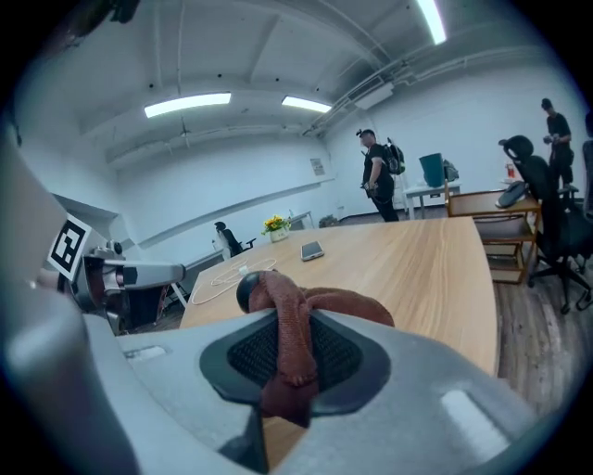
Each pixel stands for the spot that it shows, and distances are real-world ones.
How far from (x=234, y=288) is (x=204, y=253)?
2293mm

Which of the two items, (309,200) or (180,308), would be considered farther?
(309,200)

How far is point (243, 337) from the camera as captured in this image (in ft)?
0.199

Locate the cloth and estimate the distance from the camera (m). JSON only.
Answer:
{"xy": [296, 344], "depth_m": 0.080}

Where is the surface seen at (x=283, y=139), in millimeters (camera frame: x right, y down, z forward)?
(-382, -2692, 3358)

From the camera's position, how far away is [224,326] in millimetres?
66

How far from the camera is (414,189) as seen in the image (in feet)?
3.702

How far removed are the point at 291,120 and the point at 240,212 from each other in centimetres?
274.4

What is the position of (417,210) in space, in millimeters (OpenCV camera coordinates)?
(2851, -666, 2712)

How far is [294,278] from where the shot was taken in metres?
0.368

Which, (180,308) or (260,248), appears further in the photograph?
(180,308)

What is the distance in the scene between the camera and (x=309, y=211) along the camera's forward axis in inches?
140.18

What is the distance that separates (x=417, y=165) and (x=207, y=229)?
480.0 cm

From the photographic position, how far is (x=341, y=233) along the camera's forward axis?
623mm

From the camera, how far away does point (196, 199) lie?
7.867 ft

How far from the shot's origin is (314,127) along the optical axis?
3.301 m

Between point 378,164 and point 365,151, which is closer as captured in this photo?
point 378,164

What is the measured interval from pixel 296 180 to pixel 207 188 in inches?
85.68
